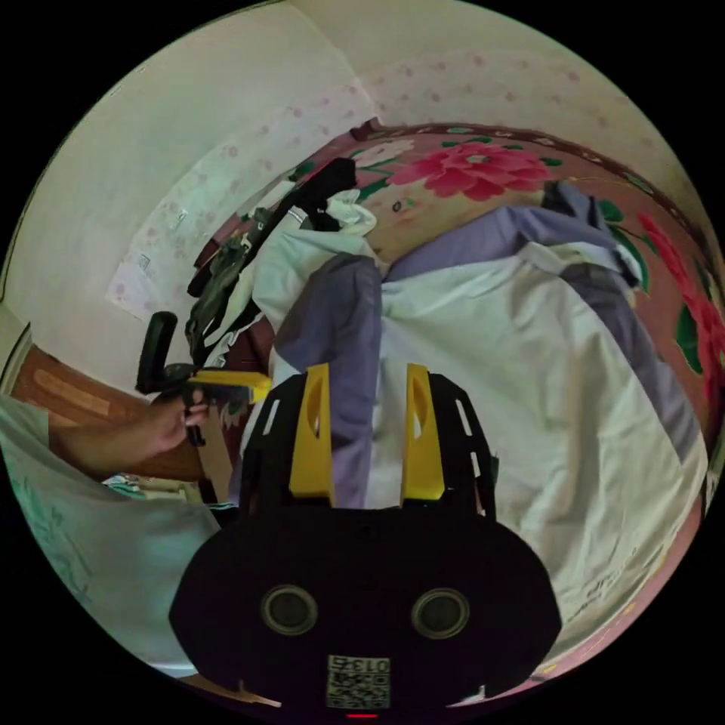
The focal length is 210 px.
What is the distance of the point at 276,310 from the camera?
1.189 ft

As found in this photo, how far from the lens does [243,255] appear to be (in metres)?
0.58

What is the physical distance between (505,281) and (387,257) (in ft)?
0.77

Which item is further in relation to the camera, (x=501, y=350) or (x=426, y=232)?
(x=426, y=232)

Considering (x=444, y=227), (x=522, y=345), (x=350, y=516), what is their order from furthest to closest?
(x=444, y=227)
(x=522, y=345)
(x=350, y=516)

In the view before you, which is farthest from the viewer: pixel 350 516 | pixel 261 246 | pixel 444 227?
pixel 261 246

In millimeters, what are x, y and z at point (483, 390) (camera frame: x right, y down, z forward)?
(135, 26, 218)

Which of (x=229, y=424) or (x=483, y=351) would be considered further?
(x=229, y=424)

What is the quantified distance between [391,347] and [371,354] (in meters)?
0.04

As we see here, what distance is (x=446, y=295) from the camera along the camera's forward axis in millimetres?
273

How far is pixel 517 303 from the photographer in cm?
23.7

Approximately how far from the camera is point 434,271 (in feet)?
0.92

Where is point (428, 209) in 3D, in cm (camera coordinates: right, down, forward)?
(15.4, -38.0, 41.6)

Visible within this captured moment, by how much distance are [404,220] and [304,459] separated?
538 mm

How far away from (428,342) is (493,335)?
8.7 centimetres

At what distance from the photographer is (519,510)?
0.520 ft

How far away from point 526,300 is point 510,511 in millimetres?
264

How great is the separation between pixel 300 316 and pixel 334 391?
0.428ft

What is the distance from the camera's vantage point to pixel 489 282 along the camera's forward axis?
0.26 metres

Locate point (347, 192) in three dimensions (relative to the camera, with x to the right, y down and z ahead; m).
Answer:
(-0.058, -0.593, 0.575)

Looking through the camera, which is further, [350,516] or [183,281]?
[183,281]

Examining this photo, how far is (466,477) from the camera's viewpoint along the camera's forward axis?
6.1 centimetres

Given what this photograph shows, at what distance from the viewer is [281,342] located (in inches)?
11.69
